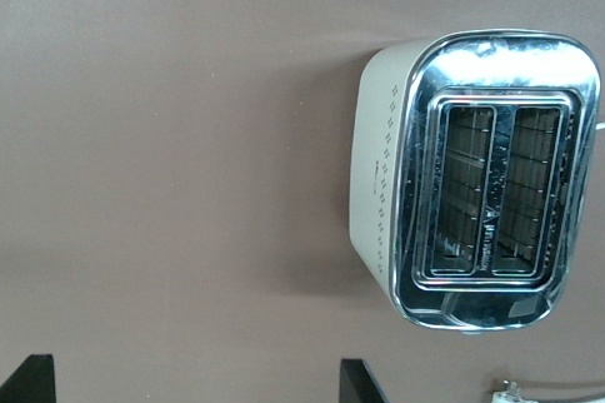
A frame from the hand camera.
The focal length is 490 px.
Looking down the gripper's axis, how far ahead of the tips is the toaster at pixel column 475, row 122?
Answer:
242 millimetres
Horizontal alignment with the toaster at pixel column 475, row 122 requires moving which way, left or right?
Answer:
Right
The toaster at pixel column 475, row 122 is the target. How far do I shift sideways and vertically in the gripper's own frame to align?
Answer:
Right by 212 millimetres and up by 90 millimetres
